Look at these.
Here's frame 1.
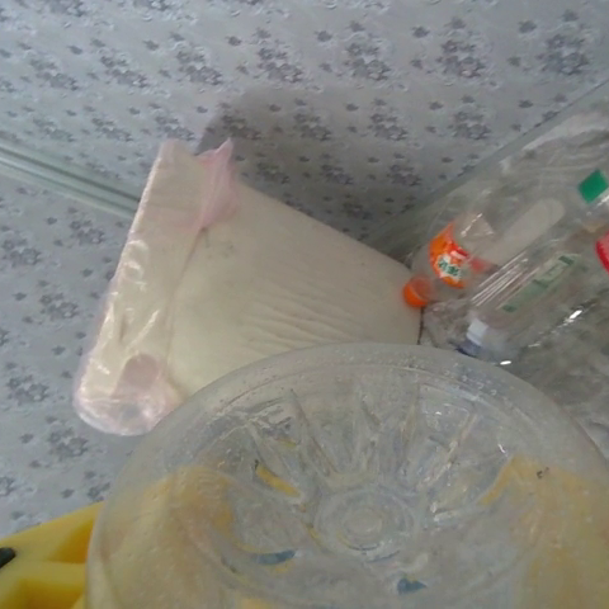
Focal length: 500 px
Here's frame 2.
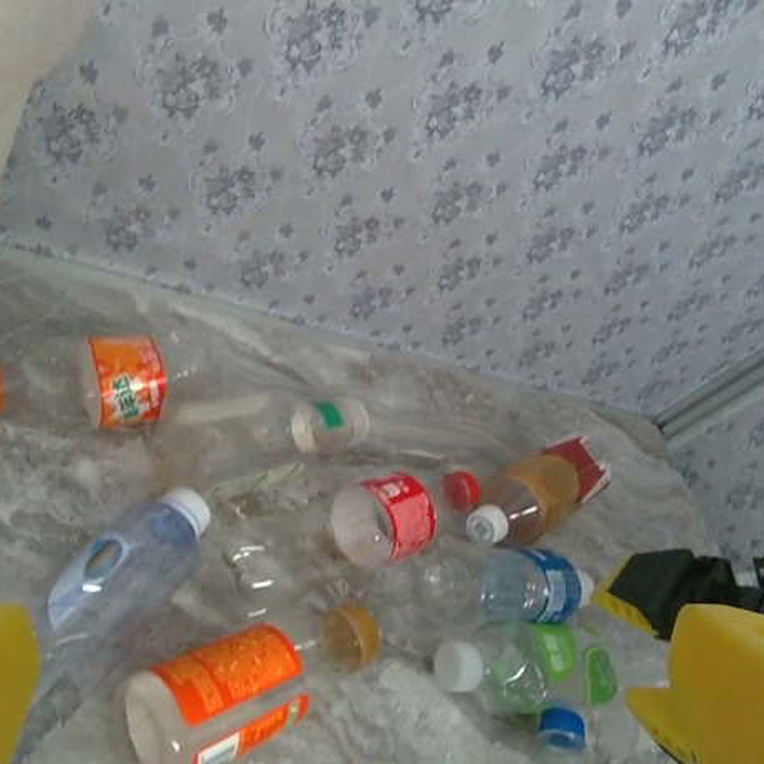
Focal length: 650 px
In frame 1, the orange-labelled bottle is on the right.
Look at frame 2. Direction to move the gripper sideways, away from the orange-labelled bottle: right.
